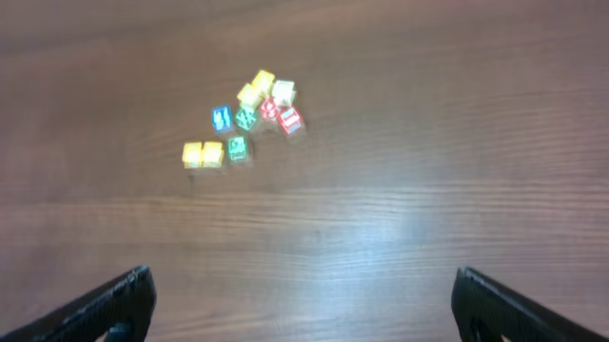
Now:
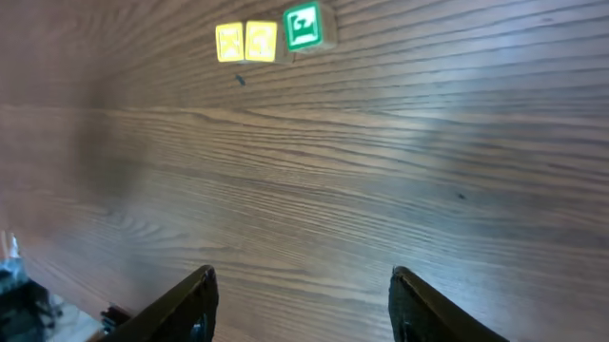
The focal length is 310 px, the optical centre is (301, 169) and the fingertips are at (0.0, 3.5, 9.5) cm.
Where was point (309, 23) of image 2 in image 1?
[240, 143]
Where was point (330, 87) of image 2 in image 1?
[247, 180]
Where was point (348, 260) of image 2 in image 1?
[252, 294]
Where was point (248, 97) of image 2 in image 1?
[195, 187]
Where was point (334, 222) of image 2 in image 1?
[242, 265]
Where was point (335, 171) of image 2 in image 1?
[246, 229]
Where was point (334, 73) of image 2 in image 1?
[250, 173]
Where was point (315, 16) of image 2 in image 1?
[243, 141]
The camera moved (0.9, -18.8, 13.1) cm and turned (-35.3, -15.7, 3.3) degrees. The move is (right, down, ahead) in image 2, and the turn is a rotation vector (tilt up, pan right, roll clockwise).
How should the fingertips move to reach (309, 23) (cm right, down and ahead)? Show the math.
In image 1: (240, 143)
Lens distortion: small
Without the rotation = (240, 143) rotated by (35.3, 15.7, -3.3) degrees = (315, -88)
Parallax in y = -88 - 23 = -111 px
Pixels from centre = -88 - 169 = -257 px
Depth = (focal length * move down - pixels from centre * move ahead) / parallax = (310 * (-18.8) - (-257) * 13.1) / (-111) = (-5828 - (-3366.7)) / (-111) = -2461.3 / (-111) = 22.2 cm
Right of the camera = (x - centre x) * depth / focal length = (309 - 301) * 22.2 / 310 = 0.6 cm
Down from the camera = (y - centre y) * depth / focal length = (23 - 169) * 22.2 / 310 = -10.5 cm
From the fingertips = (right, down, depth) - fingertips = (0.6, -10.5, 22.2) - (0.0, 3.5, 9.5) = (0.6, -14.0, 12.7) cm
Would closing now pinch that exact spot? no
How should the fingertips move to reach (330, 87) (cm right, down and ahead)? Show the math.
In image 1: (247, 180)
Lens distortion: small
Without the rotation = (247, 180) rotated by (35.3, 15.7, -3.3) degrees = (328, -33)
Parallax in y = -33 - 87 = -120 px
Pixels from centre = -33 - 169 = -202 px
Depth = (focal length * move down - pixels from centre * move ahead) / parallax = (310 * (-18.8) - (-202) * 13.1) / (-120) = (-5828 - (-2646.2)) / (-120) = -3181.8 / (-120) = 26.5 cm
Right of the camera = (x - centre x) * depth / focal length = (330 - 301) * 26.5 / 310 = 2.5 cm
Down from the camera = (y - centre y) * depth / focal length = (87 - 169) * 26.5 / 310 = -7.0 cm
From the fingertips = (right, down, depth) - fingertips = (2.5, -7.0, 26.5) - (0.0, 3.5, 9.5) = (2.5, -10.5, 17.0) cm
Would closing now pinch that exact spot? no
